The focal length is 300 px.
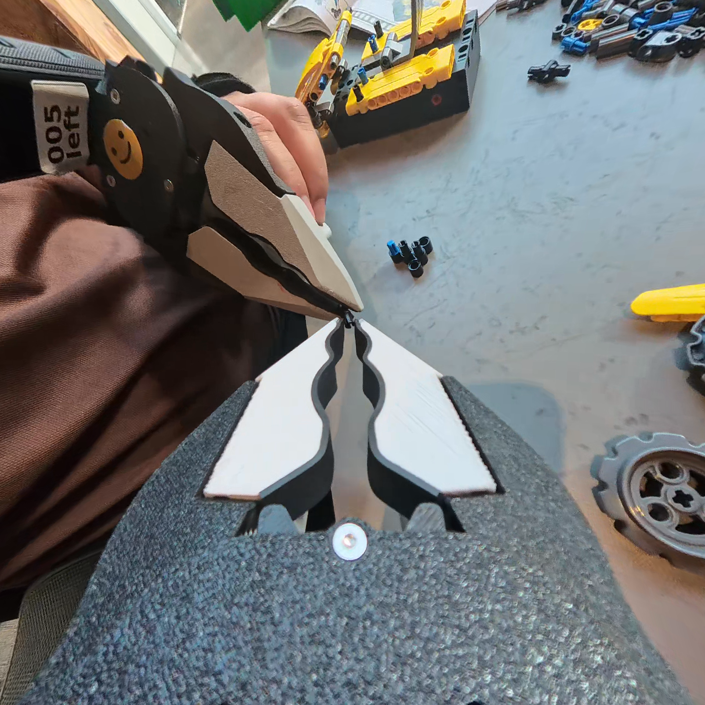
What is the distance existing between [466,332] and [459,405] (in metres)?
0.08

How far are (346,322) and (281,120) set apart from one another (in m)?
0.12

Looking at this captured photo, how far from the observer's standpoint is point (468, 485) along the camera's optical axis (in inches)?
2.57

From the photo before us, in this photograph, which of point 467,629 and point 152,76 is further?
point 152,76

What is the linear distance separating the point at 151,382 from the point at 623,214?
30.9cm

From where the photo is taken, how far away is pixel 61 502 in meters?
0.20

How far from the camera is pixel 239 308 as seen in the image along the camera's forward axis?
0.31 meters

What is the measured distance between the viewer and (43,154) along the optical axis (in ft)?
0.43

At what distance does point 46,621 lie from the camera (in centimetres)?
22.2

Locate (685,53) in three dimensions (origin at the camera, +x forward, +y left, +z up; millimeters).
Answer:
(148, -166, 149)

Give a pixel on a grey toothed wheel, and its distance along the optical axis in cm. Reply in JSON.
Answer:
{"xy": [664, 496], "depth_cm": 9.4}

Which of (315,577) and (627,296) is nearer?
(315,577)

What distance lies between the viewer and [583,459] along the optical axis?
0.12 meters

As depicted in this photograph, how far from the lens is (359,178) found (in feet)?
0.76

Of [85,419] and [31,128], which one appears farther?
[85,419]

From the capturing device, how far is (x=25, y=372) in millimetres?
176

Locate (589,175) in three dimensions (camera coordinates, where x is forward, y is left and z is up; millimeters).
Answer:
(150, -121, 90)

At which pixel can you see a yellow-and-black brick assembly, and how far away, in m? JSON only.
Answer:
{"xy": [400, 72], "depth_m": 0.198}

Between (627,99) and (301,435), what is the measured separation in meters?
0.23
